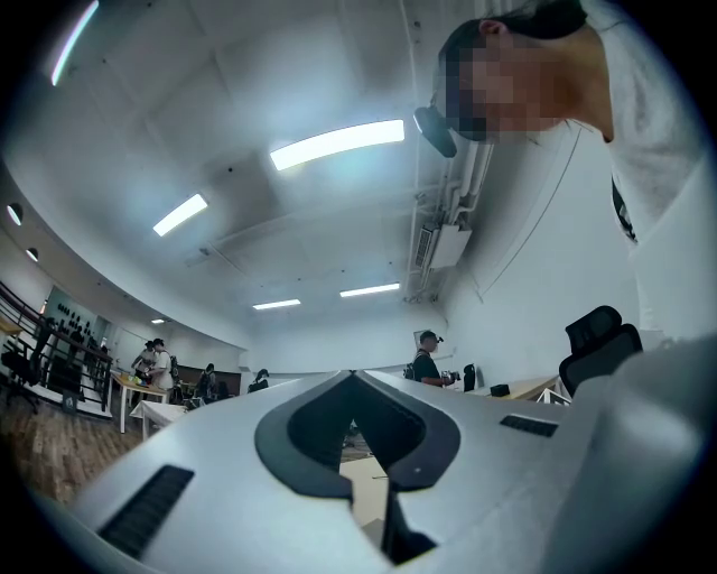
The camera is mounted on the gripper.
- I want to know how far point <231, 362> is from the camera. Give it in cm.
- 447.7 cm
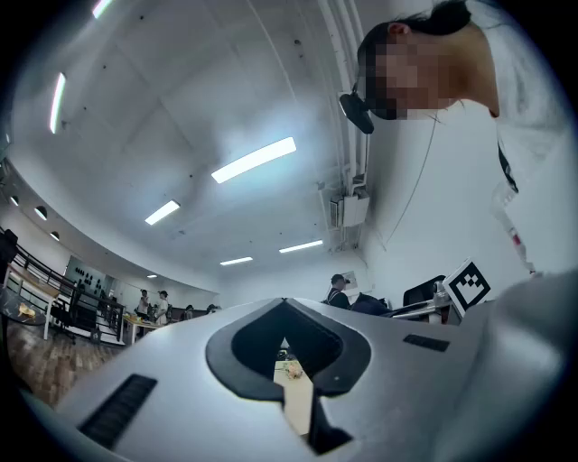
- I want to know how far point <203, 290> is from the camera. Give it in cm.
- 469.4 cm
